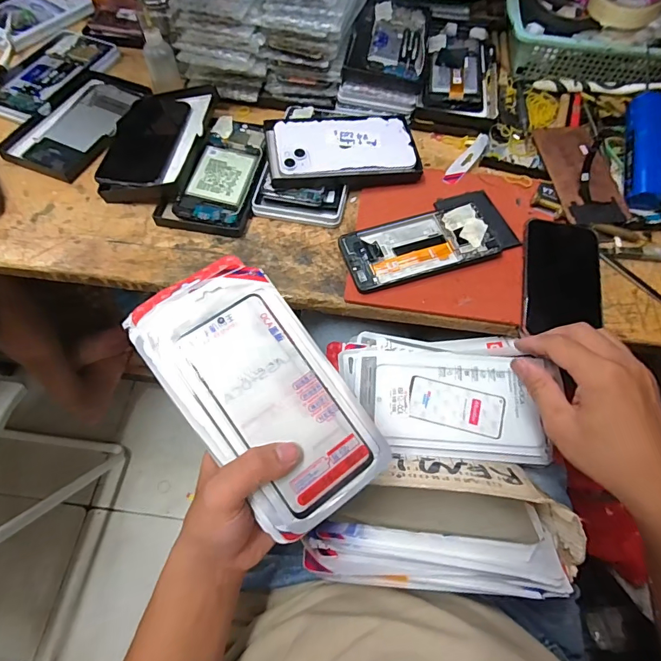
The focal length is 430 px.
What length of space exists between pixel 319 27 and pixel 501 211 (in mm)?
287

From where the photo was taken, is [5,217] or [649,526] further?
[5,217]

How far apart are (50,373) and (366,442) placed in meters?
0.76

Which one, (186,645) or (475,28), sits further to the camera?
(475,28)

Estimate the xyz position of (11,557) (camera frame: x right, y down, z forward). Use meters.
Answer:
(-0.682, 0.486, 0.923)

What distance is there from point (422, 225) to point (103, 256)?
0.34 meters

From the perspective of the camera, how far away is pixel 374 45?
0.54 m

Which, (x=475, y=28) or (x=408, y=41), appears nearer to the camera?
(x=408, y=41)

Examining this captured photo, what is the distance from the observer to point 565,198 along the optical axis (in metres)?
0.48

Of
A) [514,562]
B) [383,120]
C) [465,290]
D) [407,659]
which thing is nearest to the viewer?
[407,659]

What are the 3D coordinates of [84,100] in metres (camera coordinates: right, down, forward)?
(-0.312, -0.291, 0.547)

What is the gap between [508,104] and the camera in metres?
0.56

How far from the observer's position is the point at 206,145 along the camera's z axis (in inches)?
19.71

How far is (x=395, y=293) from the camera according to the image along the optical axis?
1.418 ft

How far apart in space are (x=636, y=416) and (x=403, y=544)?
192mm

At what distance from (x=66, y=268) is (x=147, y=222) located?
95mm

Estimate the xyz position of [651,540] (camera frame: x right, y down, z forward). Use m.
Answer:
(0.219, 0.143, 0.294)

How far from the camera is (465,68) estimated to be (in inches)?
21.62

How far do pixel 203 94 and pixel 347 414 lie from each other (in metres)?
0.44

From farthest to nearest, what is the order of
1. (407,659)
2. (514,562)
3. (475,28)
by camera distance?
(475,28) → (514,562) → (407,659)

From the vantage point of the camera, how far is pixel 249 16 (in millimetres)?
478

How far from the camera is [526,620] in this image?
380 mm

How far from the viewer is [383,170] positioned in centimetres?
49.1
